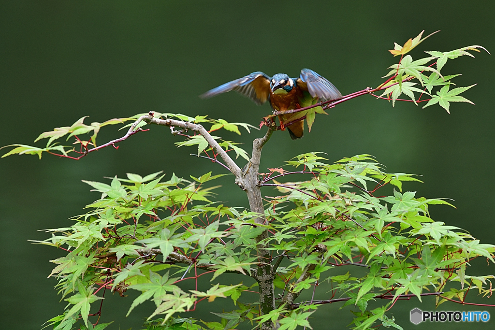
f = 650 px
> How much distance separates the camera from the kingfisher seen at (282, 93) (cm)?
About 103.5 cm
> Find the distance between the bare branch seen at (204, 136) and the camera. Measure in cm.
About 100.4 cm
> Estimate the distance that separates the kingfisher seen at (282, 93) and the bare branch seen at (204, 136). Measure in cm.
About 14.3 cm
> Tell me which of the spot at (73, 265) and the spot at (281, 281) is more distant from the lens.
The spot at (281, 281)
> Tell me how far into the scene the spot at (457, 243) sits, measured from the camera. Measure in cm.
About 87.8 cm
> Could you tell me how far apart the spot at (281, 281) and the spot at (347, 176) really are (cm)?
About 22.6 cm
